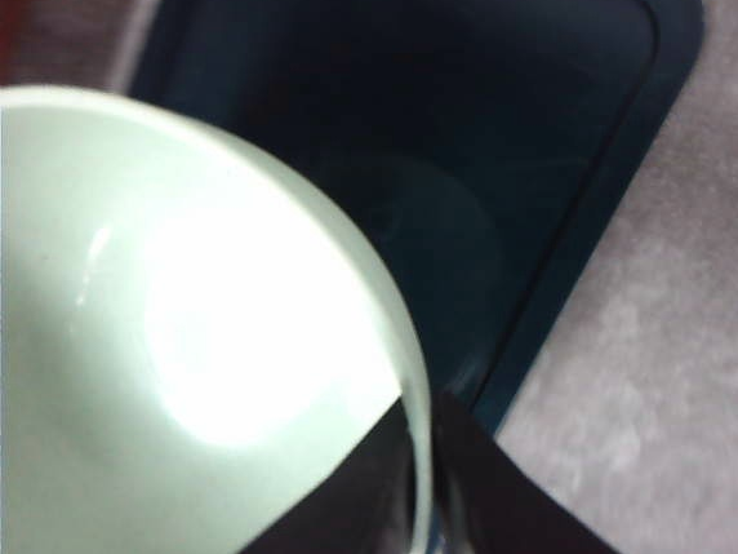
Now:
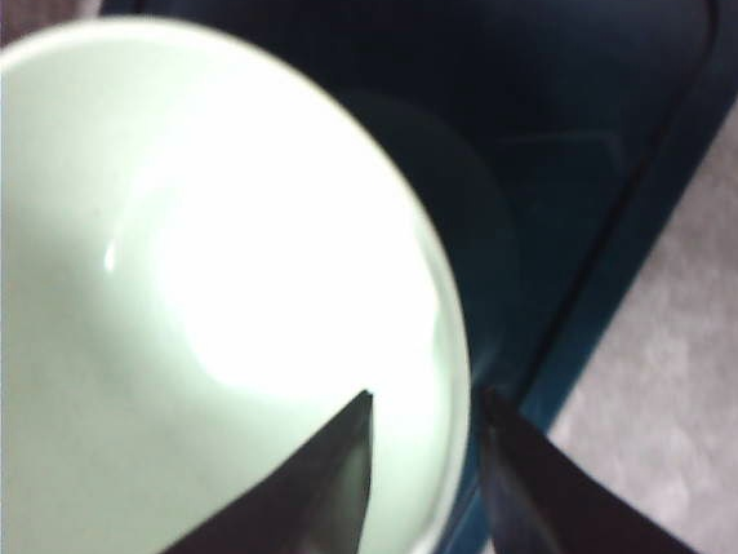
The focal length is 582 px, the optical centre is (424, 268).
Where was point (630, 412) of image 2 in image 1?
[589, 370]
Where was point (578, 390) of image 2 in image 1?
[546, 351]
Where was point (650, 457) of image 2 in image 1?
[607, 410]
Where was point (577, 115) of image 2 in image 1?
[545, 115]
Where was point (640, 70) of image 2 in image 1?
[597, 78]
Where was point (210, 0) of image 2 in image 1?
[237, 13]
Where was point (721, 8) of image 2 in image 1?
[661, 29]
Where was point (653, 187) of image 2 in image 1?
[608, 176]
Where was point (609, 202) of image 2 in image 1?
[572, 187]
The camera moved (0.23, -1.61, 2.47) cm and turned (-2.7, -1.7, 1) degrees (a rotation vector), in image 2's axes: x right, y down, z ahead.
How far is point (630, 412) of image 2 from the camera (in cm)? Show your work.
Same point in image 1: (589, 370)
Lens distortion: small
With the camera's turn undone = (589, 370) rotated by (2.7, 1.7, -1) degrees = (608, 340)
Disparity in y = 340 - 412 = -72 px
Pixels from centre = 340 - 268 = 72 px
Depth = (focal length · move down - pixels from centre · move ahead) / disparity = (582 · (-1.61) - 72 · 2.47) / (-72) = (-937.02 - 177.84) / (-72) = -1114.86 / (-72) = 15.5 cm
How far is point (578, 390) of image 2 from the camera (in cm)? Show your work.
Same point in image 1: (546, 351)
Lens distortion: small
With the camera's turn undone = (546, 351) rotated by (2.7, 1.7, -1) degrees = (565, 321)
Disparity in y = 321 - 390 = -69 px
Pixels from centre = 321 - 268 = 53 px
Depth = (focal length · move down - pixels from centre · move ahead) / disparity = (582 · (-1.61) - 53 · 2.47) / (-69) = (-937.02 - 130.91) / (-69) = -1067.93 / (-69) = 15.5 cm
